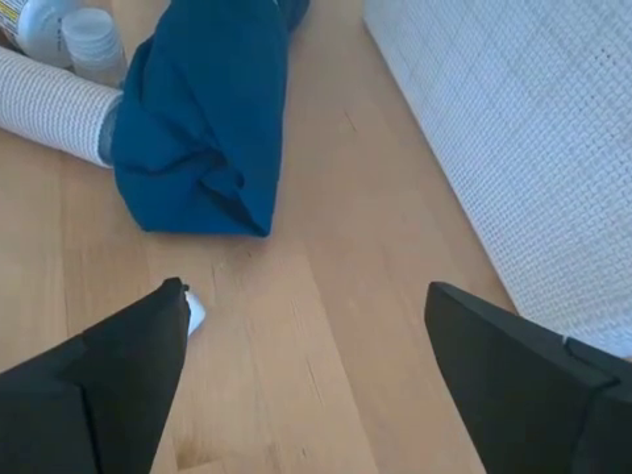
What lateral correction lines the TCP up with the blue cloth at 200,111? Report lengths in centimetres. Roughly 4.6 cm left.
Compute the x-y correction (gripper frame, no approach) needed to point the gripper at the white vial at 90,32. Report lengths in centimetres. The gripper should go 12.1 cm left and 8.3 cm up.
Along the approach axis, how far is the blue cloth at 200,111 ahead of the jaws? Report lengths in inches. It's 5.1 in.
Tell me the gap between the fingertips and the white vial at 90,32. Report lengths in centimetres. About 23.9 cm from the white vial at 90,32.
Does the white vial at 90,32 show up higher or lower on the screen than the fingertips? In the frame, the white vial at 90,32 appears higher than the fingertips.
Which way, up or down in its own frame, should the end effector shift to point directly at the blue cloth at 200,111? Go up.
